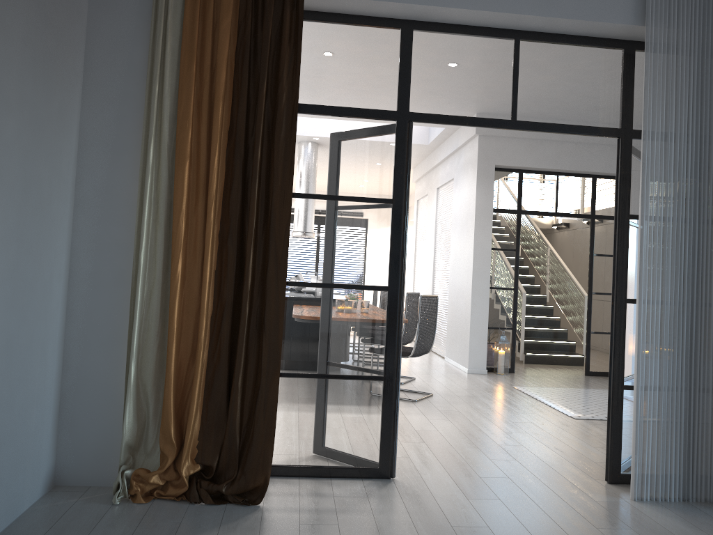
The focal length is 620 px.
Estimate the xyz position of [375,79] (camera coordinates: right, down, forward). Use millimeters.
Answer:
(113, -1015, 3655)

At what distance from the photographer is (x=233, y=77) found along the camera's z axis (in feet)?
10.8

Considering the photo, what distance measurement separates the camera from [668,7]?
3.59m

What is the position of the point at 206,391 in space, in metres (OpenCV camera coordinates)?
(-0.77, 0.72, 3.18)

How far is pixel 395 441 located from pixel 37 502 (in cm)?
186

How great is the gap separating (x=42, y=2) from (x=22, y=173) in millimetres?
778

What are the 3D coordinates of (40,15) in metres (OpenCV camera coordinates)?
(-1.39, -1.04, 2.73)

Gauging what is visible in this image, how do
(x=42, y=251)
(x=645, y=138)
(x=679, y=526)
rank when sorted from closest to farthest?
1. (x=42, y=251)
2. (x=679, y=526)
3. (x=645, y=138)

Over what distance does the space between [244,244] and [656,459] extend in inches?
102

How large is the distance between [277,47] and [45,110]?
1.19 m

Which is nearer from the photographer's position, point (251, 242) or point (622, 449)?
point (251, 242)

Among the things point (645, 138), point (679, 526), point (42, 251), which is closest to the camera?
point (42, 251)

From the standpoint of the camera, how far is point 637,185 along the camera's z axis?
3790 mm

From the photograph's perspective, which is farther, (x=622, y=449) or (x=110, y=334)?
(x=622, y=449)

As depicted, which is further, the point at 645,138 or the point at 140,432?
the point at 645,138

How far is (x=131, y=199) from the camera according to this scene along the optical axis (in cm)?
328

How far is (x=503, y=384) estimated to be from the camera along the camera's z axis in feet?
23.4

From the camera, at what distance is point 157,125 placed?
3.26 m

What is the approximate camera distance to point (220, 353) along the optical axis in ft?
10.4

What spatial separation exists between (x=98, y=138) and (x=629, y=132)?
308 centimetres

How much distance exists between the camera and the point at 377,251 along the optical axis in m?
3.62

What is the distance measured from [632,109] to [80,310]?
3.40 m

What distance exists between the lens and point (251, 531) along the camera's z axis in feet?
9.03
